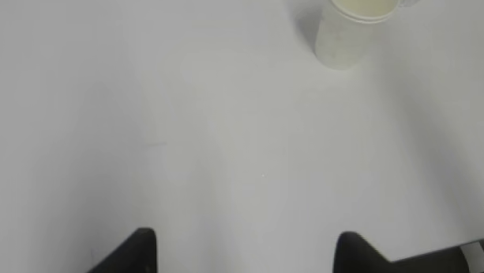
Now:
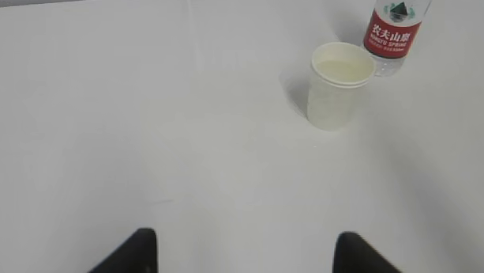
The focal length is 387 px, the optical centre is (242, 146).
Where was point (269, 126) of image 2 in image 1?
[273, 61]
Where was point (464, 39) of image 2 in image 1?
out of view
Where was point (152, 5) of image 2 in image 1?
out of view
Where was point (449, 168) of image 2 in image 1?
[462, 116]
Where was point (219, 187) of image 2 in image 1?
[216, 128]
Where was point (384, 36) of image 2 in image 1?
out of view
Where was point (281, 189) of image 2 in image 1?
[283, 133]
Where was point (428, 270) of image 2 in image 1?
[428, 224]
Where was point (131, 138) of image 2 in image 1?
[120, 68]
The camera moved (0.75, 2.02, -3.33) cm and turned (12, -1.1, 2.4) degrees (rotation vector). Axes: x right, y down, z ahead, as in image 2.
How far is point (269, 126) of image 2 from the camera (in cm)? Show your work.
Match in image 1: (273, 61)
Lens distortion: small
Without the rotation = (273, 61) rotated by (-12, 1.1, -2.4) degrees = (278, 142)
Disparity in y = 142 - 126 = 16 px
Pixels from centre = 142 - 146 = -4 px
Depth = (focal length * move down - pixels from centre * move ahead) / disparity = (387 * 2.02 - (-4) * (-3.33)) / 16 = (781.74 - 13.32) / 16 = 768.42 / 16 = 48.0 cm
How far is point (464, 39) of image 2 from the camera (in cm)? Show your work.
Match in image 1: out of view, so can't triangulate
Estimated depth ~ 60.7 cm
